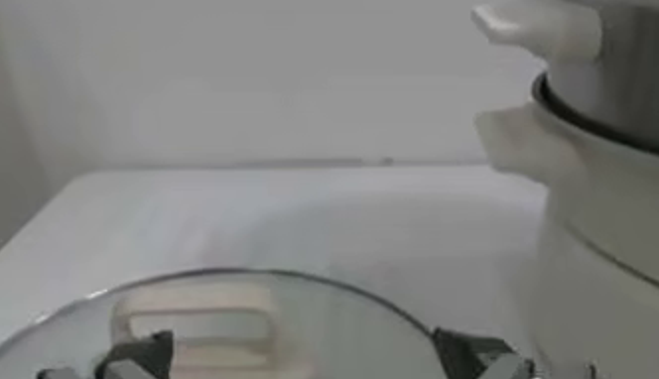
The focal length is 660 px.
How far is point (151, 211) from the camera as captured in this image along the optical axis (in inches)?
23.63

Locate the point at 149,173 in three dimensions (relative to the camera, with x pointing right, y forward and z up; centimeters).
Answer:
(-19.5, 69.2, 1.7)

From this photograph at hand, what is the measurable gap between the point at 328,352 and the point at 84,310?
174 millimetres

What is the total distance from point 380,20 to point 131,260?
334 millimetres

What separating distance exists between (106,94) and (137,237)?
207 mm

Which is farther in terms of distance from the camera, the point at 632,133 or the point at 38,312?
the point at 38,312

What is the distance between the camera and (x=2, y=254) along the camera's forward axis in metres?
0.523

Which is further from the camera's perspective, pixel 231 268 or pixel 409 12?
pixel 409 12

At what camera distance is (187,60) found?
2.181 feet

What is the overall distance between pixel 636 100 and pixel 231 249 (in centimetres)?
33.0

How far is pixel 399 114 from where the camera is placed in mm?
684

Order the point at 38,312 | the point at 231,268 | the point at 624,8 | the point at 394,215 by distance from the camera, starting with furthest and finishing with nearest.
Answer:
the point at 394,215, the point at 231,268, the point at 38,312, the point at 624,8

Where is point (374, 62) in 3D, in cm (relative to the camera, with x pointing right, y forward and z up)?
(4.3, 66.5, 12.7)

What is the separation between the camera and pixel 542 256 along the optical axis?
376 millimetres

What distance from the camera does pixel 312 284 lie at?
1.512 ft

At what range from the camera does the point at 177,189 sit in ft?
2.123

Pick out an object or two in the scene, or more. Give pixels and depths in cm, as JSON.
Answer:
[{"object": "lid", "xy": [229, 340], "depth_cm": 33.1}]

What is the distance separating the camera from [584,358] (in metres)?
0.332
